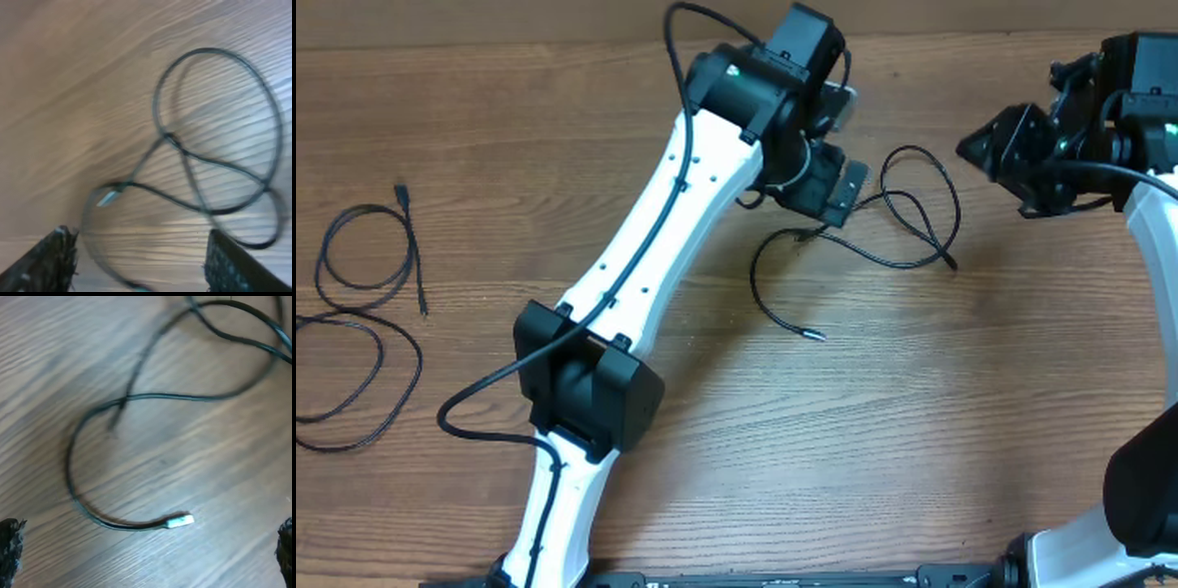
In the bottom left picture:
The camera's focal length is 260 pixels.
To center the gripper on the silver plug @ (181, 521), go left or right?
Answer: Right
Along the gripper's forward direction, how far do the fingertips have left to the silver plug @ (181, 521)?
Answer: 15.2 cm
